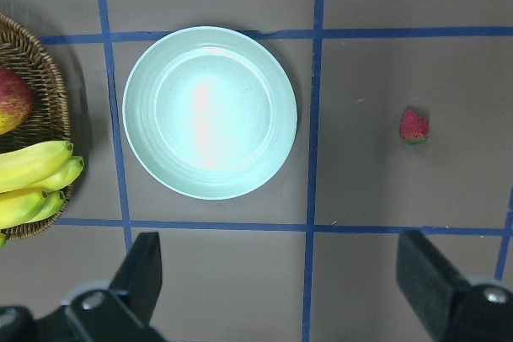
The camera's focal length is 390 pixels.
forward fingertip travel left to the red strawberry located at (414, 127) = 27.5 cm
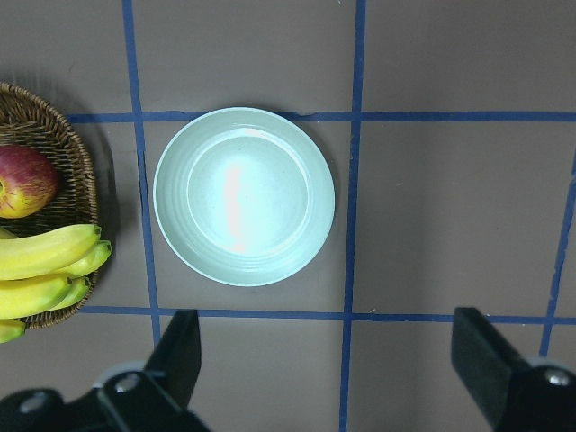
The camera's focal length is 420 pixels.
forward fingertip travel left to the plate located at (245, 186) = 31.6 cm
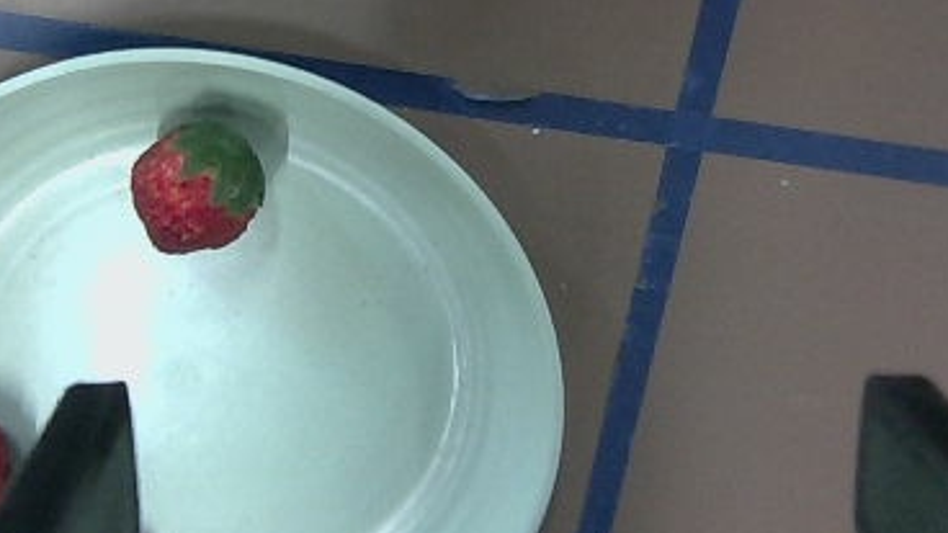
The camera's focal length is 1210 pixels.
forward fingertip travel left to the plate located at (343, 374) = 15.8 cm
